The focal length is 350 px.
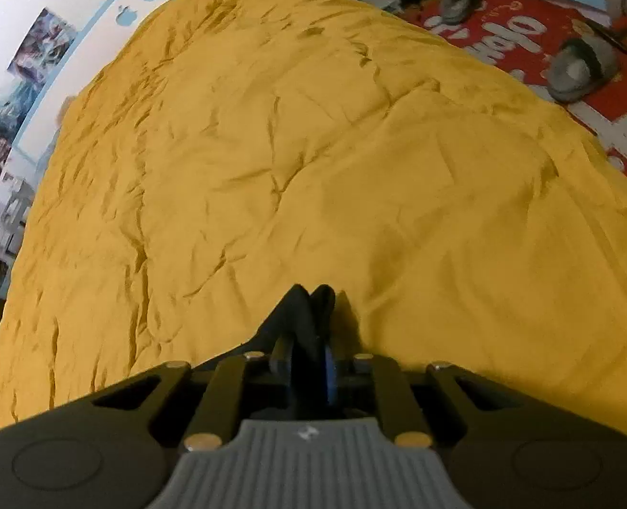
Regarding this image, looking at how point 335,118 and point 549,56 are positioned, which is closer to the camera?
point 335,118

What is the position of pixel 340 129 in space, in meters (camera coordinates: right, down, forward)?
(0.022, -0.101, 0.273)

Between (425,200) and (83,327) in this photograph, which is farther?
(83,327)

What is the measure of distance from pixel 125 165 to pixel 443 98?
2.327 feet

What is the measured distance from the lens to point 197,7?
968mm

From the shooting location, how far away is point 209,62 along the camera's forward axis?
2.173ft

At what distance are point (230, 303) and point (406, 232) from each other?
142 mm

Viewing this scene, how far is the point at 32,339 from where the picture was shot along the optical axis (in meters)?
0.703

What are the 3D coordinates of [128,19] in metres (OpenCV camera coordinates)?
(-0.953, -1.220, 1.358)

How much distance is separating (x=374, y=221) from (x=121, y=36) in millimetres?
1955

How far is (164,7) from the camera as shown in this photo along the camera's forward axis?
1.123 meters

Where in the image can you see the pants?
(302, 310)

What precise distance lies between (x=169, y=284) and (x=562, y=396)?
0.340 meters

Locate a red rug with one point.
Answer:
[603, 94]

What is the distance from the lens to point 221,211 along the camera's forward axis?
12.89 inches

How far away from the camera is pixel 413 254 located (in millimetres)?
184

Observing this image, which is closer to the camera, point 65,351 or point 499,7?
point 65,351

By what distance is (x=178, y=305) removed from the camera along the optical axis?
0.313 m

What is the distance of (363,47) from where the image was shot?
344mm
